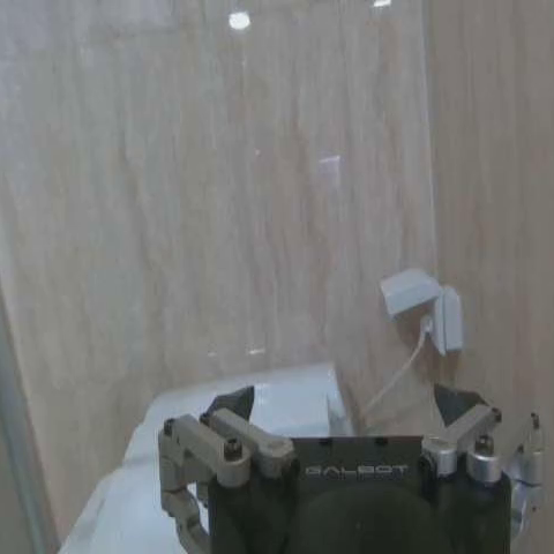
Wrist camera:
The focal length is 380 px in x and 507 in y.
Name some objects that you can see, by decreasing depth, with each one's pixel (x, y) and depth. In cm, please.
white power cord: [426, 326], 83.2 cm
white electrical socket cover: [404, 291], 78.9 cm

